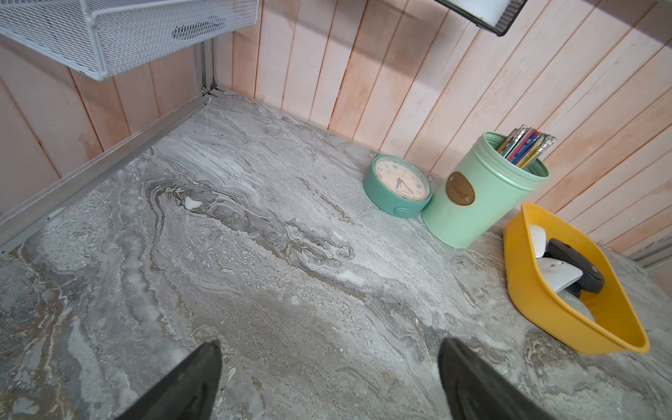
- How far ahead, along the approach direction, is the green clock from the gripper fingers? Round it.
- 12 inches.
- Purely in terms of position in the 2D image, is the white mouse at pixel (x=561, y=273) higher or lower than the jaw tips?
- Higher.
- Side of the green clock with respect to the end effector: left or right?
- Right.
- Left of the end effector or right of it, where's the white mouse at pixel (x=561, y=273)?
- Right.
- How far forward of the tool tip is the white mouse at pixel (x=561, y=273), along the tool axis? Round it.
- 9 inches.
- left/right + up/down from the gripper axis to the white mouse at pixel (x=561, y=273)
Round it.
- 14 inches to the right and 6 inches down.
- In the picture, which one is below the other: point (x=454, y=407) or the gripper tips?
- Point (x=454, y=407).
